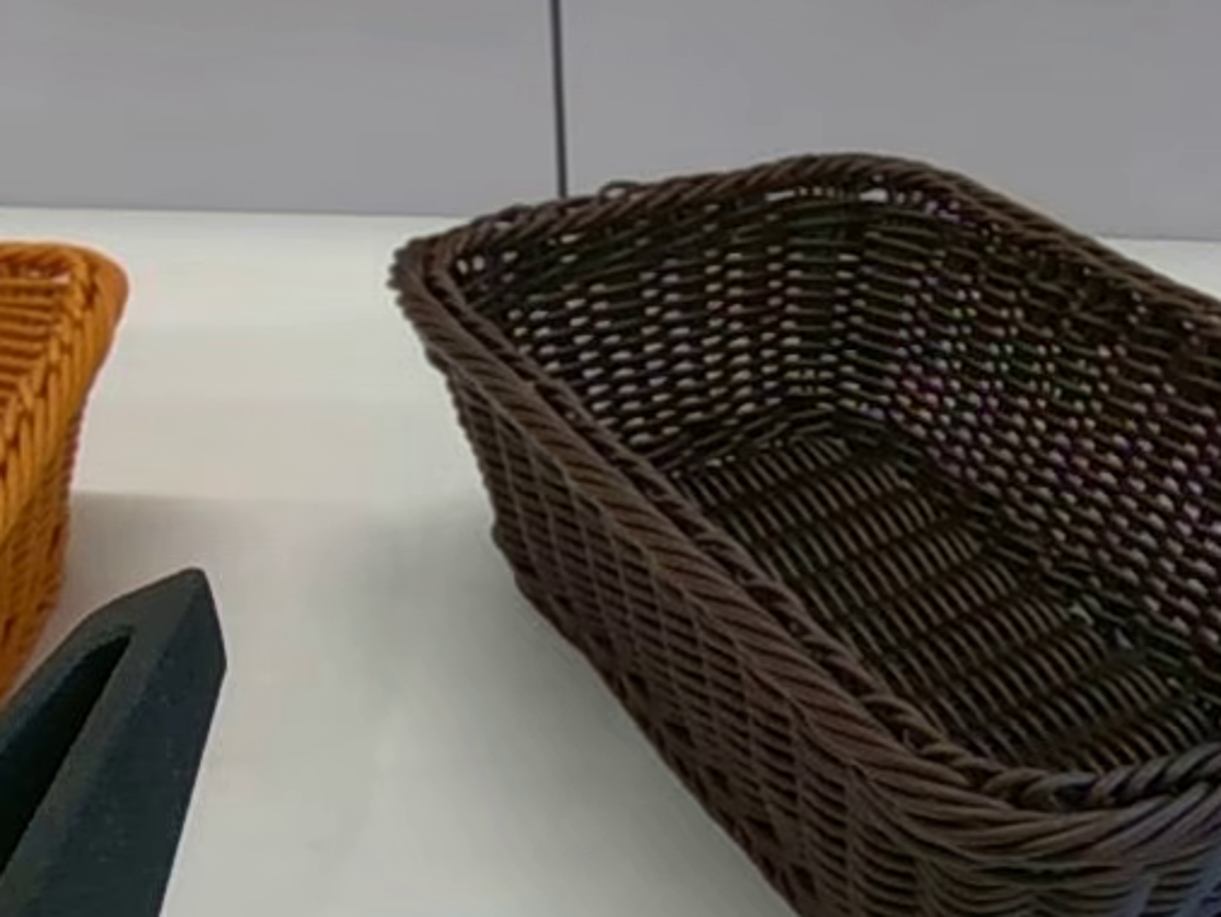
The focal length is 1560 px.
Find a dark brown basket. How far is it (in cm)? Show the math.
Position in the image: (973, 539)
Opposite edges: (659, 748), (1181, 285)
Span in pixels = sqrt((1181 - 659)**2 + (748 - 285)**2) = 698 px
Actual span ~ 19.0 cm
Depth = focal length * actual span / span in pixels = 1560 * 19.0 / 698 = 42.5 cm
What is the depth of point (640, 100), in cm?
63.7
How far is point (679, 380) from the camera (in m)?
0.50
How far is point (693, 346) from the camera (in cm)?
49.4
